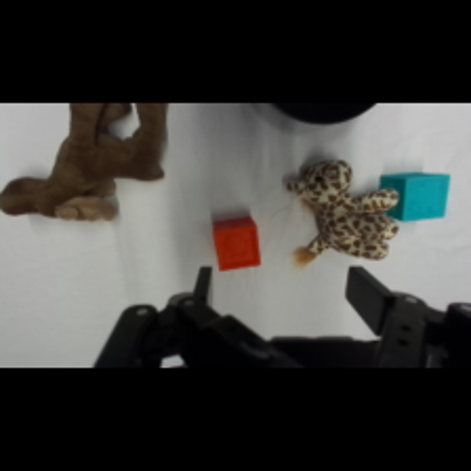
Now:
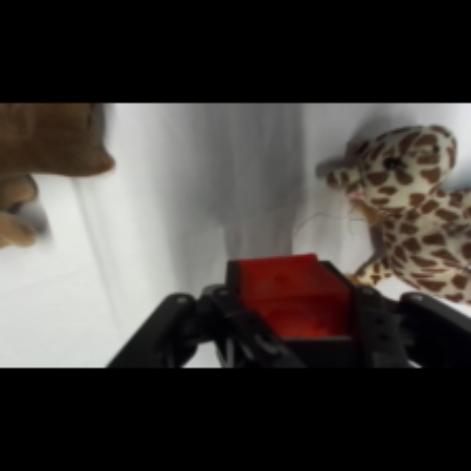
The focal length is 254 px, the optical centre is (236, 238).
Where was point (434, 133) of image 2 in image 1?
[338, 164]
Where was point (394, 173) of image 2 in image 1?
[319, 184]
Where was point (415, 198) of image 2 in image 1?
[331, 197]
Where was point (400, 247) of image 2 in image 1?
[327, 225]
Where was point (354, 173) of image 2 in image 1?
[301, 183]
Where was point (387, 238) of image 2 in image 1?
[322, 221]
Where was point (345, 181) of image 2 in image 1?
[296, 188]
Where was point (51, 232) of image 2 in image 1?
[120, 212]
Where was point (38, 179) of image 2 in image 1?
[118, 181]
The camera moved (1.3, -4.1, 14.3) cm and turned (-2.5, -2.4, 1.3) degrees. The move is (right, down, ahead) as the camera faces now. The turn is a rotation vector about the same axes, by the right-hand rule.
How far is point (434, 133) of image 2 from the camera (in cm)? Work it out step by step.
Same point in image 1: (338, 164)
Lens distortion: small
Without the rotation = (338, 164) rotated by (2.5, 2.4, -1.3) degrees = (350, 148)
Disparity in x = 350 − 434 = -84 px
Pixels from centre = 350 − 236 = 114 px
Depth = (focal length × move right − pixels from centre × move ahead) ÷ disparity = (254 × 1.3 − 114 × 14.3) ÷ (-84) = (330.2 − 1630.2) ÷ (-84) = -1300 ÷ (-84) = 15.5 cm
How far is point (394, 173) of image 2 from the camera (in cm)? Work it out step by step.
Same point in image 1: (319, 184)
Lens distortion: small
Without the rotation = (319, 184) rotated by (2.5, 2.4, -1.3) degrees = (330, 169)
Disparity in x = 330 − 394 = -64 px
Pixels from centre = 330 − 236 = 94 px
Depth = (focal length × move right − pixels from centre × move ahead) ÷ disparity = (254 × 1.3 − 94 × 14.3) ÷ (-64) = (330.2 − 1344.2) ÷ (-64) = -1014 ÷ (-64) = 15.8 cm
